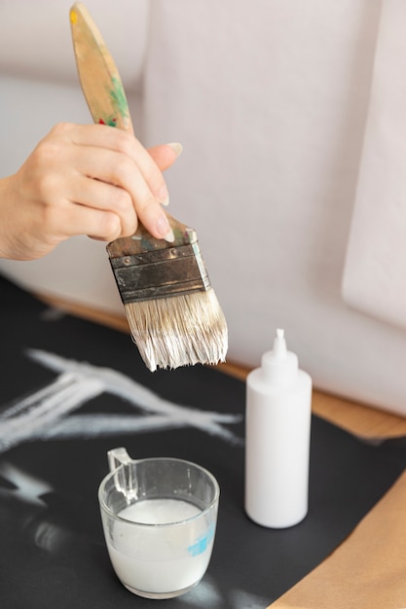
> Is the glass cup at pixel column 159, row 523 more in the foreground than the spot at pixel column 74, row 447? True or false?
true
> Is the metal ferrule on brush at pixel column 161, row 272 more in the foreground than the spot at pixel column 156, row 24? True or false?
true
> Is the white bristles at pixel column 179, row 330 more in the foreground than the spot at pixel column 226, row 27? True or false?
true
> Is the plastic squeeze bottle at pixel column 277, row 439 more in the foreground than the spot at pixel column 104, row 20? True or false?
true
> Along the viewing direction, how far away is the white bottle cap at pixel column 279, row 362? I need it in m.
1.021 m
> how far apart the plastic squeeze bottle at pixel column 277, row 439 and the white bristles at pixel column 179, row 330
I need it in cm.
17.1 cm
